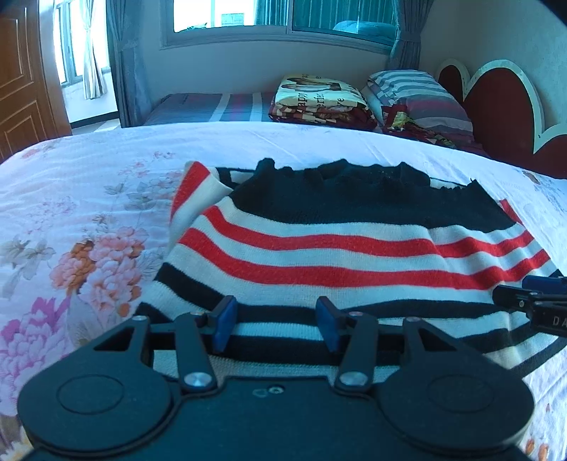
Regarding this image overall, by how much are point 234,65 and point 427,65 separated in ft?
4.561

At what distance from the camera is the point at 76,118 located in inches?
102.15

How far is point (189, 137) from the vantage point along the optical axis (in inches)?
15.35

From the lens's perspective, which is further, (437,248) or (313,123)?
(313,123)

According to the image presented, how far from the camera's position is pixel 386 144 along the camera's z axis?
1.336 ft

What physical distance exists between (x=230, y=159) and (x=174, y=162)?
8.0cm

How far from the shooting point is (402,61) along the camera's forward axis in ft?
4.499

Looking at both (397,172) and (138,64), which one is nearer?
(397,172)

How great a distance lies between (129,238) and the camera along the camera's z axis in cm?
22.8

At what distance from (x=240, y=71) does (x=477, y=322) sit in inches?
71.52

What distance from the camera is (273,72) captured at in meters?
1.489

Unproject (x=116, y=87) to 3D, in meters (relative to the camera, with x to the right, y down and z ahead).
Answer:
(-1.104, -1.060, 1.337)

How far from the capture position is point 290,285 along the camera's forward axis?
0.176 meters

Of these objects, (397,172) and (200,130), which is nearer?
(397,172)

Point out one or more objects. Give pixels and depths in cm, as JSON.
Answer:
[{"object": "folded sweater", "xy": [354, 241], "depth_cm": 21.0}]

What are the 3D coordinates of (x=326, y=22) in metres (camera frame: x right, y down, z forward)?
(0.377, -1.656, 1.467)

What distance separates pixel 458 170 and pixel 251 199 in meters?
0.382

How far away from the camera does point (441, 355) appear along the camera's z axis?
2.44 inches
